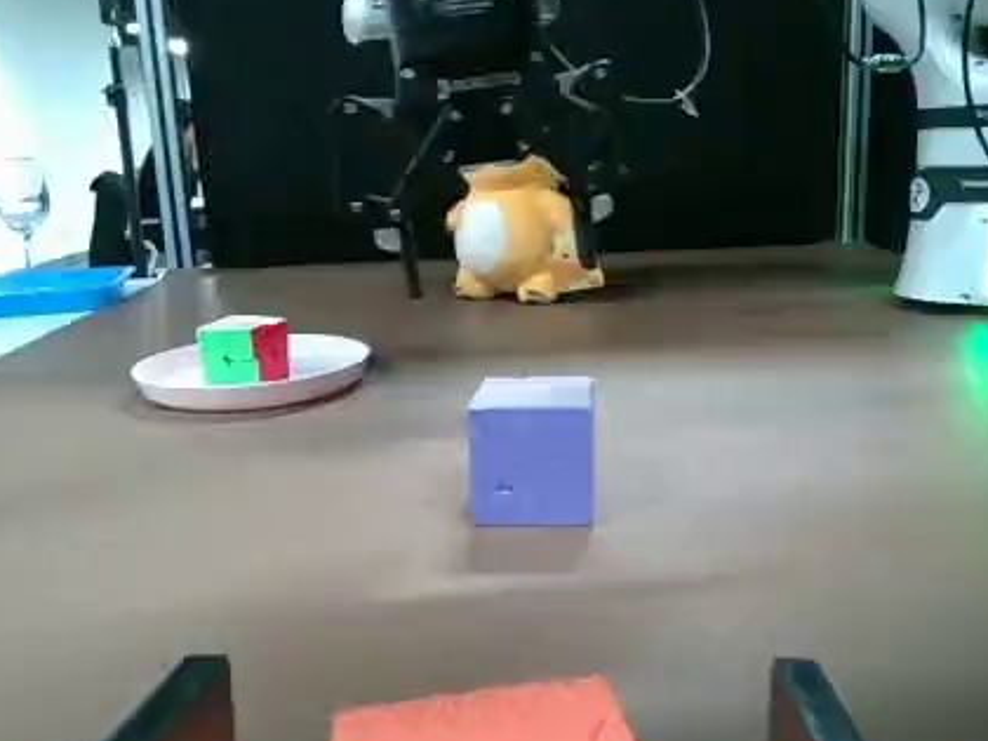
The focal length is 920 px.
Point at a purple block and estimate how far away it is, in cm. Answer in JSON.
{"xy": [528, 422], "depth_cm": 43.1}
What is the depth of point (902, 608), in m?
0.36
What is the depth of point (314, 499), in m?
0.49
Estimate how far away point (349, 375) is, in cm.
70.8
